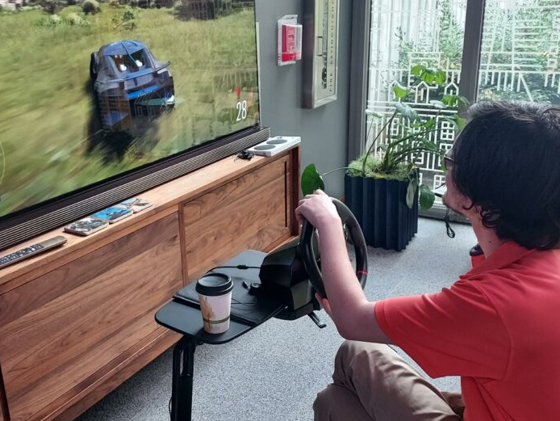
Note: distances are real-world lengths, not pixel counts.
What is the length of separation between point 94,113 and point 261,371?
1.17 meters

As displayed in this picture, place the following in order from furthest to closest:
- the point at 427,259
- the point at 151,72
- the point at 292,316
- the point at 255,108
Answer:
the point at 427,259
the point at 255,108
the point at 151,72
the point at 292,316

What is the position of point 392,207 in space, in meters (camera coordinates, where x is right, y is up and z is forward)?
(0.63, 0.02, 3.32)

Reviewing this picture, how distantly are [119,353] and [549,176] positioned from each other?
1.45 metres

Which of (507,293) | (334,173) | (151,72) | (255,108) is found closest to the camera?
(507,293)

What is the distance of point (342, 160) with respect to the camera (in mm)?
4024

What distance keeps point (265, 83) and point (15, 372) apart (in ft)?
6.33

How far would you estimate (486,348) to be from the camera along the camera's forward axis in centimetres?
104

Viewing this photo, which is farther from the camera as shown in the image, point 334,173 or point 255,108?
point 334,173

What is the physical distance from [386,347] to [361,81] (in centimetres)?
271

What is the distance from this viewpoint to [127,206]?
1.95 meters

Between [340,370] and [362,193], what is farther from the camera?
[362,193]

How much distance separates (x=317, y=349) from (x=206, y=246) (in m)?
0.63

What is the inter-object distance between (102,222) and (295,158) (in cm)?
131

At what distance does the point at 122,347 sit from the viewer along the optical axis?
1.95m

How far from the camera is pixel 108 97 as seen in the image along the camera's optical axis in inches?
75.6

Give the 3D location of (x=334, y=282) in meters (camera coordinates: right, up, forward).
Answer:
(0.11, -0.15, 1.21)

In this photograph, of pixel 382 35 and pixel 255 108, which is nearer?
pixel 255 108

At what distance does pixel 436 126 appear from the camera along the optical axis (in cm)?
375

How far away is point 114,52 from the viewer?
1918mm

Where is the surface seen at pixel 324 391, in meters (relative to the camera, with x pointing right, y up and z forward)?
(0.11, -0.45, 1.44)

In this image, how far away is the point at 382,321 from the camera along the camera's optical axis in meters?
1.13

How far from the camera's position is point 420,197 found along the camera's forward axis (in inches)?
132
